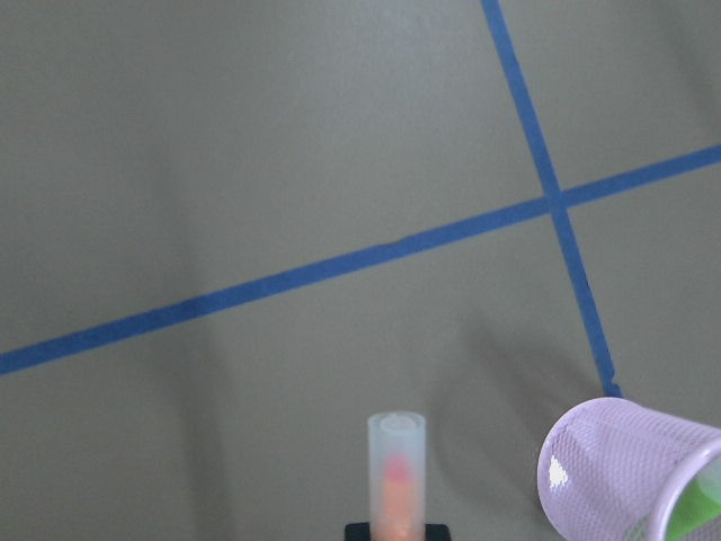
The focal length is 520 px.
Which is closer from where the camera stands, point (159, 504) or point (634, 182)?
point (159, 504)

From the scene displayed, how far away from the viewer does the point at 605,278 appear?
0.296 meters

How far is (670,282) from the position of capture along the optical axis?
11.85 inches

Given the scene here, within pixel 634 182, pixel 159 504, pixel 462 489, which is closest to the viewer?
pixel 159 504

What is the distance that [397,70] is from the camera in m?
0.287

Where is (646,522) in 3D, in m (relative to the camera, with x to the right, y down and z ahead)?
(0.104, 0.091, 0.189)

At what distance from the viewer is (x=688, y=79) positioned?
1.018 ft

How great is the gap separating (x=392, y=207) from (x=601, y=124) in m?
0.133

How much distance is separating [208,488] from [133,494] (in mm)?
36

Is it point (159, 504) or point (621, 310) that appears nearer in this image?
point (159, 504)

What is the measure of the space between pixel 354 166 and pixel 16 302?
0.182m

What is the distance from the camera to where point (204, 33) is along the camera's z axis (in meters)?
0.274

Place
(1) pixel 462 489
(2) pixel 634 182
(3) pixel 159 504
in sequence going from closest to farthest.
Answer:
(3) pixel 159 504 → (1) pixel 462 489 → (2) pixel 634 182

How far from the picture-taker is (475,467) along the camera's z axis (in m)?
0.280

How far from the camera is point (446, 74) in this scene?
0.290 metres

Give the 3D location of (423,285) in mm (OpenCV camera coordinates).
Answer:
(34, 7, 282)

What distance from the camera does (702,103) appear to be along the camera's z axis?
1.019 ft

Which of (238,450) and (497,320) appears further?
(497,320)

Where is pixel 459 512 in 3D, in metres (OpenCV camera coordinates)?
(0.052, 0.127, 0.277)

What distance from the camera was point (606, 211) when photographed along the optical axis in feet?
0.979

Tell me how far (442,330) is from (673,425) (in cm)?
11.3

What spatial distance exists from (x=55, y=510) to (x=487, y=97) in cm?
30.8

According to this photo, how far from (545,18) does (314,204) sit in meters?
0.172
